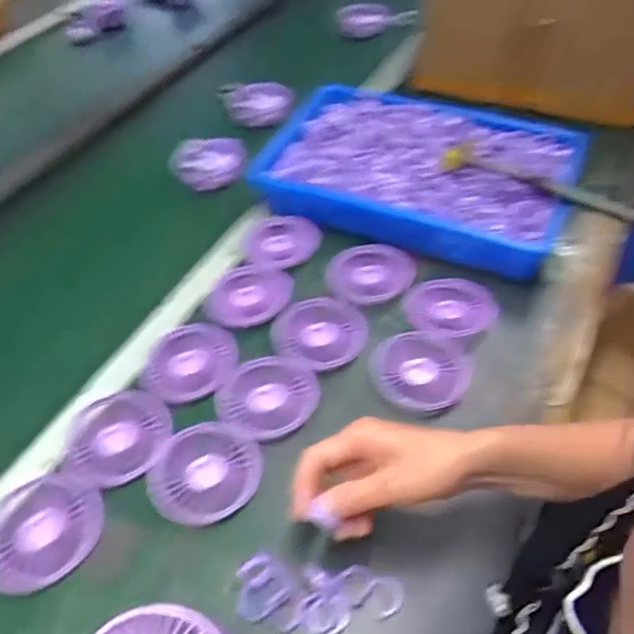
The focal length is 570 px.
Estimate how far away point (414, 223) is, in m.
0.72
